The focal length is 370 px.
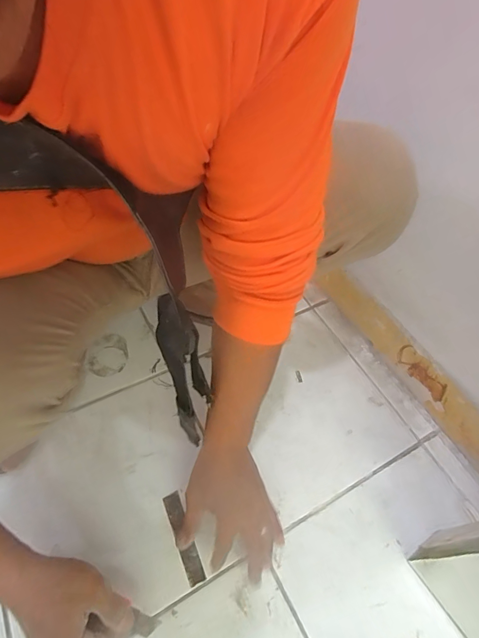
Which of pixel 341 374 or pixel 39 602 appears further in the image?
pixel 341 374

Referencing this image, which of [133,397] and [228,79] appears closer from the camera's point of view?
[228,79]

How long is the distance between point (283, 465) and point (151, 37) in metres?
0.523

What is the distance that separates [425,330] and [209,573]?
448 mm

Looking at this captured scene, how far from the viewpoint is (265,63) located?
19.4cm

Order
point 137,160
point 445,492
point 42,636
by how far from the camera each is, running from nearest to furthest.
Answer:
point 137,160
point 42,636
point 445,492

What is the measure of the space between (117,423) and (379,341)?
45.7cm

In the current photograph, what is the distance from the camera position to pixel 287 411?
1.963 ft

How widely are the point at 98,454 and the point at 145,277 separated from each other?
0.888 feet

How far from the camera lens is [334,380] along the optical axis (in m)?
0.635

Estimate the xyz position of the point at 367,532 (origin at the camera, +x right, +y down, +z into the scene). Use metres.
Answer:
(0.175, 0.292, 0.509)

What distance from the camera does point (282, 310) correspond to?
0.338 meters

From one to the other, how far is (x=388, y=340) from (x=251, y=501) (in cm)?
35.7

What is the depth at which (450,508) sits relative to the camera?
534 mm

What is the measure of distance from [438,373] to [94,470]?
1.730 ft

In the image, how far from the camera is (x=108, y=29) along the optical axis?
0.564ft

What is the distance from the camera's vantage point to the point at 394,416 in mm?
606

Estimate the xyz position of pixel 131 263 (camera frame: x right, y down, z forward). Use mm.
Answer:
(-137, -70, 470)

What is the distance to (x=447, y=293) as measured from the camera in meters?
0.516

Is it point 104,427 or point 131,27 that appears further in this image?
point 104,427

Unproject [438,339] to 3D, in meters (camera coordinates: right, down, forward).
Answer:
(0.292, 0.030, 0.547)

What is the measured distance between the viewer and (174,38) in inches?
7.08

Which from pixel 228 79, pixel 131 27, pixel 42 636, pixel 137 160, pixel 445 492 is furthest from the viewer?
pixel 445 492
